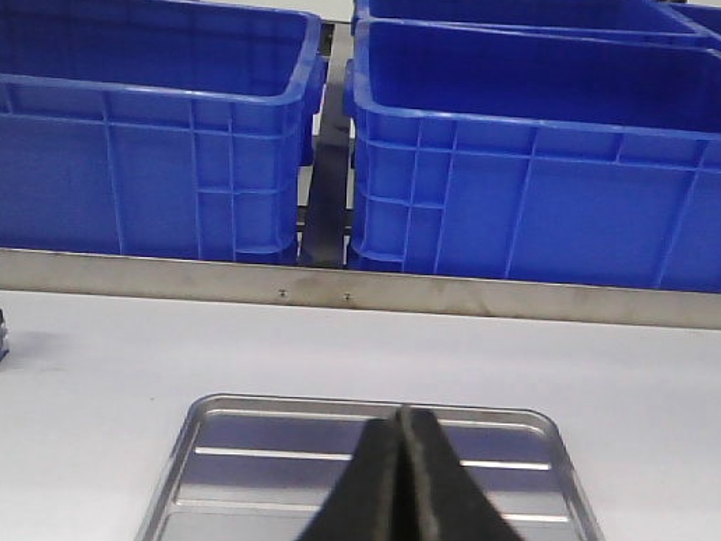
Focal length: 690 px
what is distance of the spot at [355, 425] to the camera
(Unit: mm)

448 mm

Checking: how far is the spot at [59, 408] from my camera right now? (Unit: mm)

449 mm

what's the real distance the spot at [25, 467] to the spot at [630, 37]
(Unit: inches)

29.7 in

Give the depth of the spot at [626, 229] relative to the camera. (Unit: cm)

57.7 cm

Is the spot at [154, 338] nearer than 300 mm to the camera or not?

No

